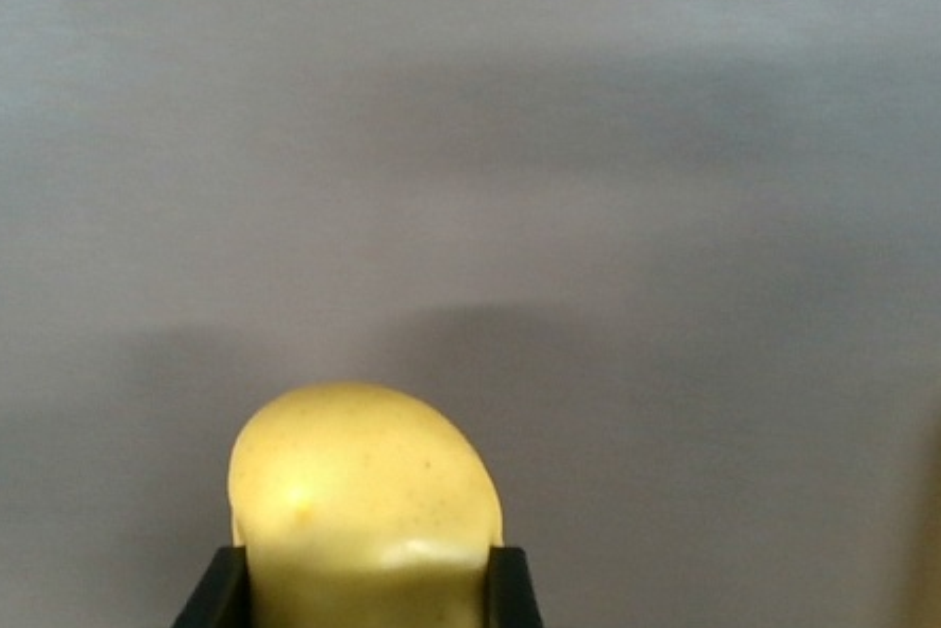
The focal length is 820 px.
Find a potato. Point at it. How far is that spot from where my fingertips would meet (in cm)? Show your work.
Where the fingertips would meet: pixel (370, 627), depth ≈ 16.4 cm
Potato: pixel (365, 508), depth ≈ 13.6 cm
Ahead = object depth - fingertip depth = 13.6 - 16.4 = -2.8 cm
Right of the fingertips ≈ 0.1 cm
Down from the fingertips ≈ -3.1 cm
Distance = √(ahead² + right² + down²) = √((-2.8)² + 0.1² + (-3.1)²) = 4.2 cm
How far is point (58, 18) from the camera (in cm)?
20.2
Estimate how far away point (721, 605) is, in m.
0.259
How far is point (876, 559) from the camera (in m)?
0.258
